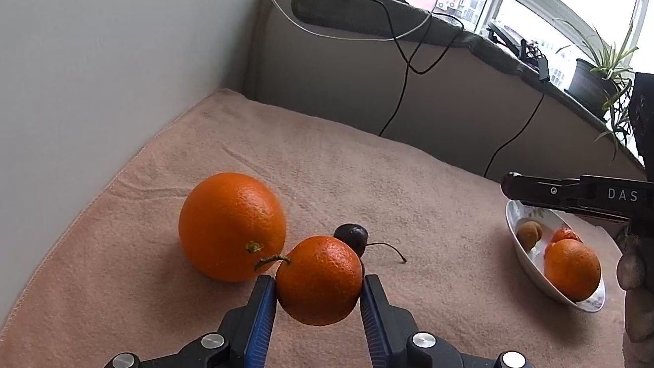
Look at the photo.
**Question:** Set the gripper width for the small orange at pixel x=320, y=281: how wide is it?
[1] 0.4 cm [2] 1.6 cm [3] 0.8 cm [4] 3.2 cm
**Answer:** [4]

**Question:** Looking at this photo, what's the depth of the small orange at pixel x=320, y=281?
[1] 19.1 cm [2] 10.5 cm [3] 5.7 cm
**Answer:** [2]

